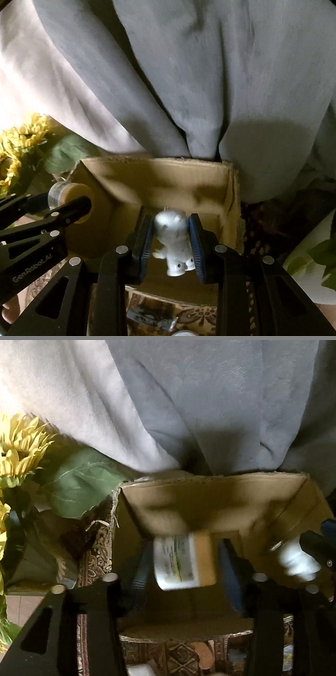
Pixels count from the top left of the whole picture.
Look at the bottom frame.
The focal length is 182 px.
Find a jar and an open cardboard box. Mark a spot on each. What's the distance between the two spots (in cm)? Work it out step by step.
Jar: pixel (185, 561), depth ~ 9.5 cm
Open cardboard box: pixel (216, 498), depth ~ 21.0 cm
Difference in the image plane ~ 5.0 cm
Depth difference = 21.0 - 9.5 = 11.5 cm
Total distance = sqrt(difference in the image plane**2 + depth difference**2) = sqrt(5.0**2 + 11.5**2) = 12.5 cm
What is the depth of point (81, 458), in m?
0.17
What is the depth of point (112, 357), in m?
0.16
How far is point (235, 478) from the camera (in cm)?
18.5
